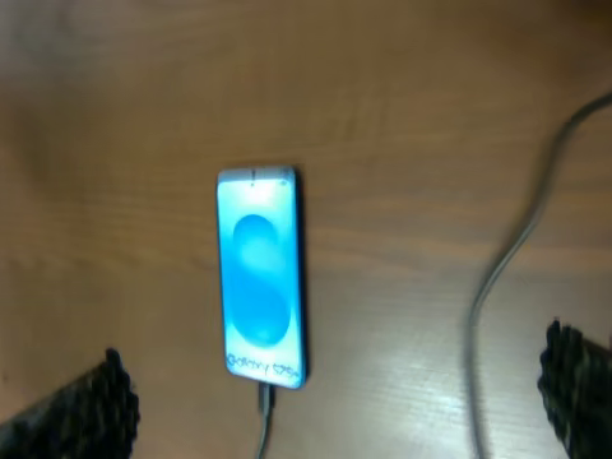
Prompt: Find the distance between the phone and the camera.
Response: 30.6 centimetres

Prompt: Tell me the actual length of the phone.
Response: 16.3 centimetres

